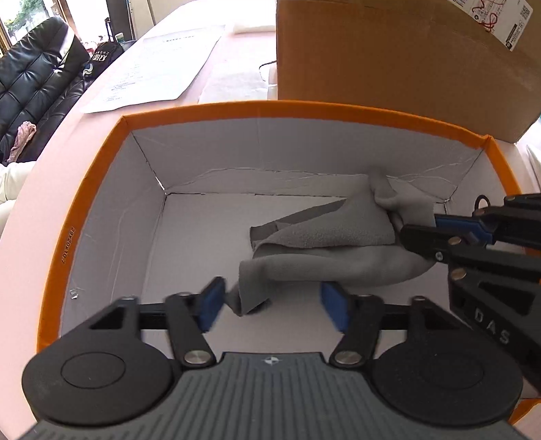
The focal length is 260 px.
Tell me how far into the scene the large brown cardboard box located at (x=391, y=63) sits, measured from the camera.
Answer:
20.9 cm.
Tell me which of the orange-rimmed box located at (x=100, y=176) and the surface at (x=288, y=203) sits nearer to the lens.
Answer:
The orange-rimmed box located at (x=100, y=176).
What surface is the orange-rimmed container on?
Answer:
It sits on a pale pinkish tabletop.
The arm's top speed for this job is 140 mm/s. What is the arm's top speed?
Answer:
140 mm/s
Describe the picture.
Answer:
A black gripper is over a light grey, orange-rimmed container holding a crumpled grey cloth, with a cardboard box and a paper sheet behind it on a pale table.
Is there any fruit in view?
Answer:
No, there is no fruit in view.
